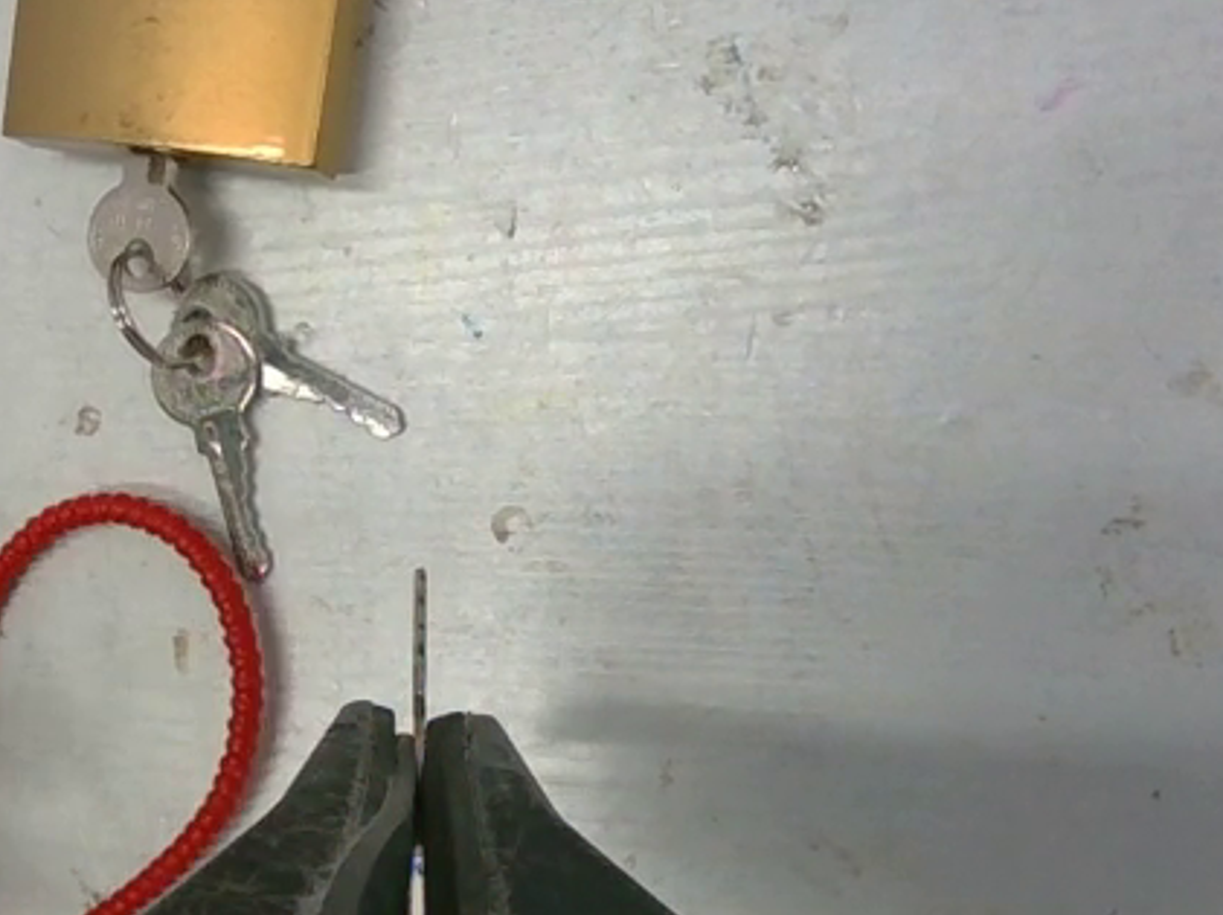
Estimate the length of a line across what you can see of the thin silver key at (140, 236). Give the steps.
Physical span ≈ 2.1 cm
Endpoints: (140, 155), (140, 289)
Span in pixels = 289 - 155 = 134 px
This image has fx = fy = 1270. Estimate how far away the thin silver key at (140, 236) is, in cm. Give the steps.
Depth = focal length · physical span / span in pixels = 1270 · 2.1 / 134 = 19.9 cm
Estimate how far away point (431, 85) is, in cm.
19.4
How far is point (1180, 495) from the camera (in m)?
0.167
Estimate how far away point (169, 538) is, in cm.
21.3
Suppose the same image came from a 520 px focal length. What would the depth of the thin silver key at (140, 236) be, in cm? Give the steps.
Depth = focal length · physical span / span in pixels = 520 · 2.1 / 134 = 8.1 cm
